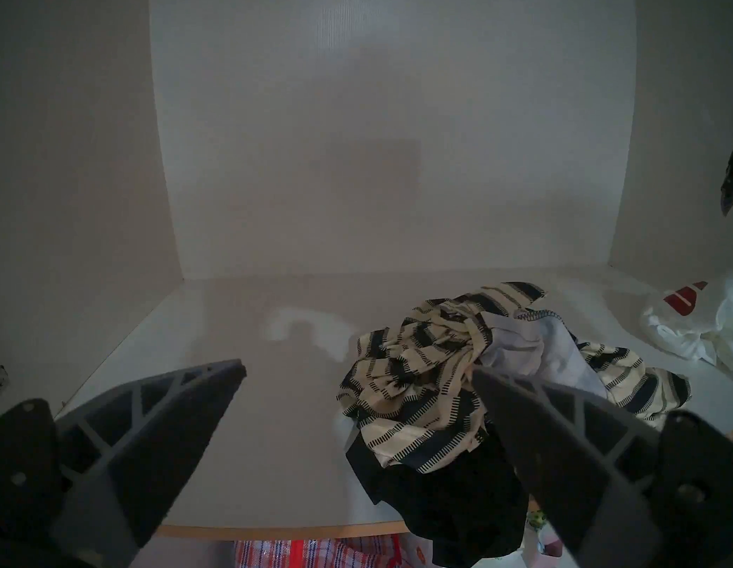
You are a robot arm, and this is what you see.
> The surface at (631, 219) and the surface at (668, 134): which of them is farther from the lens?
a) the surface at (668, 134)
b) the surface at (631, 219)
b
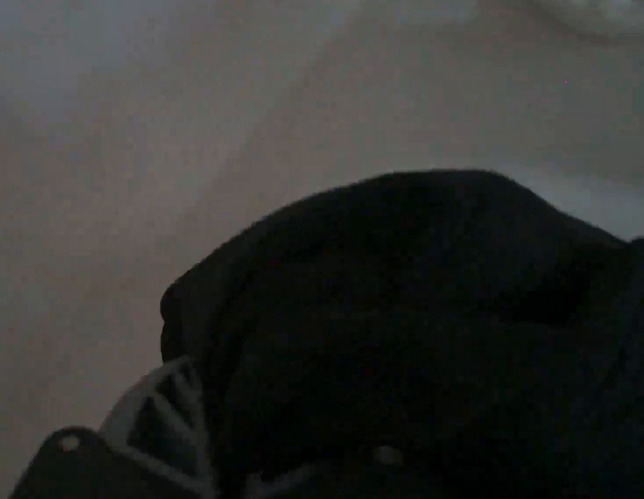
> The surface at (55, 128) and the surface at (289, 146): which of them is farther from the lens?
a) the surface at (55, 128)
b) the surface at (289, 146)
b
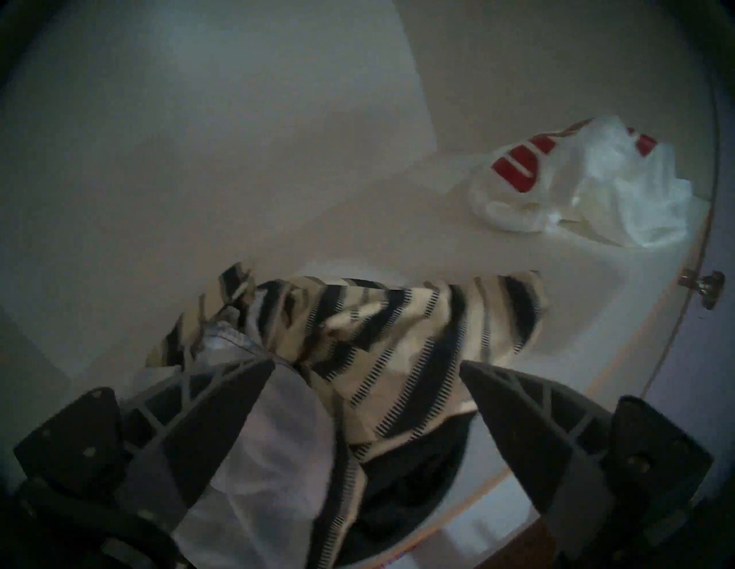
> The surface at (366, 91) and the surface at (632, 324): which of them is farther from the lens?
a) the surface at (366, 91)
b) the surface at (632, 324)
a
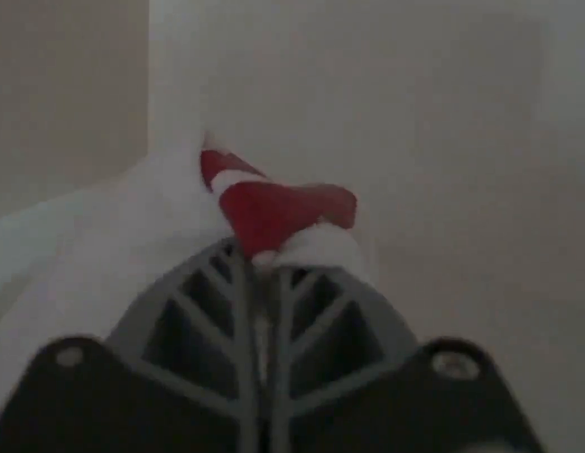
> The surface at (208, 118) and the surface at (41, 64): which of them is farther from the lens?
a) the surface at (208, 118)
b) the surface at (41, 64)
a
